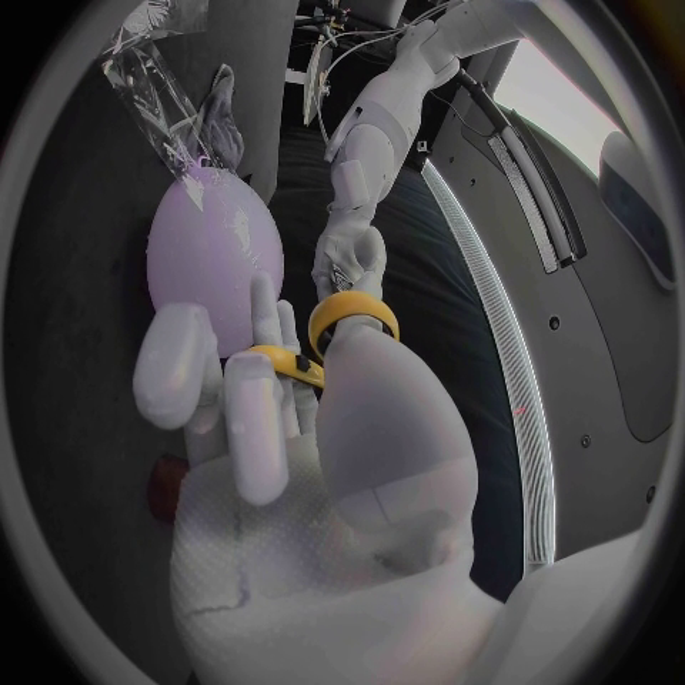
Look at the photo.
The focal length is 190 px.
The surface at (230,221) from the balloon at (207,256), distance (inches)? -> 1.2
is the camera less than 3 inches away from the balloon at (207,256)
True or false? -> False
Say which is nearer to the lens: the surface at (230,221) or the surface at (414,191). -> surface at (230,221)
